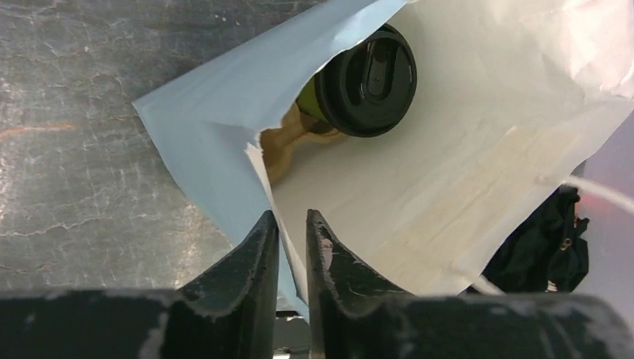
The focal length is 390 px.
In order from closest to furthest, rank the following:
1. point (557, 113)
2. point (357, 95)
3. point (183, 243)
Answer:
point (557, 113) < point (357, 95) < point (183, 243)

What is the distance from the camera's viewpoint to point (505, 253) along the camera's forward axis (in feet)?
1.906

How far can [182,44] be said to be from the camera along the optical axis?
34.4 centimetres

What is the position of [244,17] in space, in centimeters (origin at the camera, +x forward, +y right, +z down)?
(36.8, -7.0, -15.5)

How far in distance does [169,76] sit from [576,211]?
2.506ft

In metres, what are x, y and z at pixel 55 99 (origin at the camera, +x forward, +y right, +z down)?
(0.301, -0.211, -0.064)

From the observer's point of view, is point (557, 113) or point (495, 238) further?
point (557, 113)

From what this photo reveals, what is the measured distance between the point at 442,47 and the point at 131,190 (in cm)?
28.8

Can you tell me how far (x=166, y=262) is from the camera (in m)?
0.373

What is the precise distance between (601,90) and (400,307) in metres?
0.256

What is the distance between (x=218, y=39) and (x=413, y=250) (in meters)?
0.271

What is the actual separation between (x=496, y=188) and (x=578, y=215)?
69.1cm

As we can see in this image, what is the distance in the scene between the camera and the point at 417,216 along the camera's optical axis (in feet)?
0.722

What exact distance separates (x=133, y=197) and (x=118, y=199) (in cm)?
1.3

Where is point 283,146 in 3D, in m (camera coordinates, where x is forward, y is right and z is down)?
(0.357, -0.031, -0.030)

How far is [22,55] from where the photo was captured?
285 mm

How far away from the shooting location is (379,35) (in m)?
0.284

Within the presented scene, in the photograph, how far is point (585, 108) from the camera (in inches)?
9.18

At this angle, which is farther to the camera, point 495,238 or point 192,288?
point 495,238

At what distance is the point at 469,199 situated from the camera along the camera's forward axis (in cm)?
21.6

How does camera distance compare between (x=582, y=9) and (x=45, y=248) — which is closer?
(x=582, y=9)

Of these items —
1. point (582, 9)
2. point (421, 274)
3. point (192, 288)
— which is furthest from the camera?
point (582, 9)

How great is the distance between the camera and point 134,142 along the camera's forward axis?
338mm
